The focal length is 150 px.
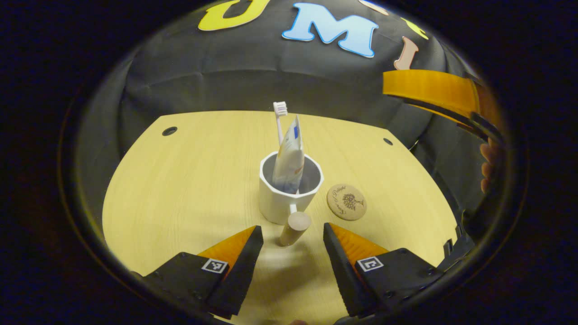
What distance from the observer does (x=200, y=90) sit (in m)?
0.432

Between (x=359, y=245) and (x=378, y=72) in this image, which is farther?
(x=378, y=72)

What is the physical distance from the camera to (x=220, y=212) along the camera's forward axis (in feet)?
0.728

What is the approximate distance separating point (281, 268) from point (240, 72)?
0.654m

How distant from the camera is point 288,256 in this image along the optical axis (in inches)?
7.41

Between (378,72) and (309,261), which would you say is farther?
(378,72)

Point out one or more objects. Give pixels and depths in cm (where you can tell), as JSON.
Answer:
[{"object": "round wooden handle", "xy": [293, 228], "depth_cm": 13.1}, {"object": "toothbrush", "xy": [280, 108], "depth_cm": 19.4}, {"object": "light wooden desk", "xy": [194, 180], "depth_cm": 25.6}, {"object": "white cup", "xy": [288, 197], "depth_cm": 16.1}, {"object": "toothpaste tube", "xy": [289, 158]}, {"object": "round wooden coaster", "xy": [347, 201], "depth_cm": 28.7}]

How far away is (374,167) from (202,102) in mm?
727

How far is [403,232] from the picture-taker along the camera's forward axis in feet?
0.798

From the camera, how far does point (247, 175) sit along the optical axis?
11.72 inches

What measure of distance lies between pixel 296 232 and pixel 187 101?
68.8cm

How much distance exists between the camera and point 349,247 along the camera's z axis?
0.094m

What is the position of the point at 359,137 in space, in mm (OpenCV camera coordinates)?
(288, -140, 540)

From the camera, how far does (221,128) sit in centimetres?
41.8

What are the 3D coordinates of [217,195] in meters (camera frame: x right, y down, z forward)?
(-0.137, 0.062, 0.246)

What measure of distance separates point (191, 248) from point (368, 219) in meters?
0.349

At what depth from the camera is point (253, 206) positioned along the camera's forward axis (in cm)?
24.7

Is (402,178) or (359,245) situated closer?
(359,245)
